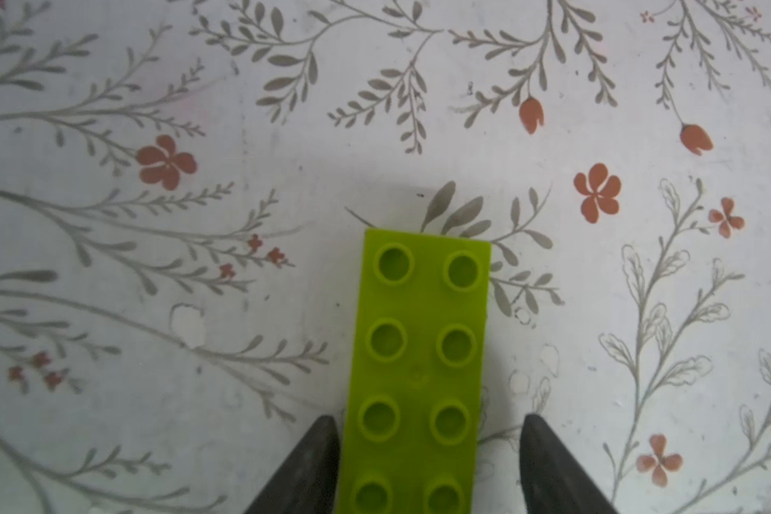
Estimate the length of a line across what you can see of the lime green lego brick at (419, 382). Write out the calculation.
Physical span ≈ 2.9 cm
Edges: (351, 376), (481, 388)
Span in pixels = √((481 − 351)² + (388 − 376)²) = 131 px
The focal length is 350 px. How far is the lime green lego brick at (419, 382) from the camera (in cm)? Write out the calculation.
Distance from the camera = focal length × physical span ÷ span in pixels = 350 × 2.9 ÷ 131 = 7.7 cm
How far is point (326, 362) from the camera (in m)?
0.10
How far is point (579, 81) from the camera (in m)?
0.11
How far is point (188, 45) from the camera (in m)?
0.10
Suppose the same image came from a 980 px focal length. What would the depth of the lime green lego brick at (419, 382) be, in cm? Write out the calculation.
Distance from the camera = focal length × physical span ÷ span in pixels = 980 × 2.9 ÷ 131 = 21.7 cm
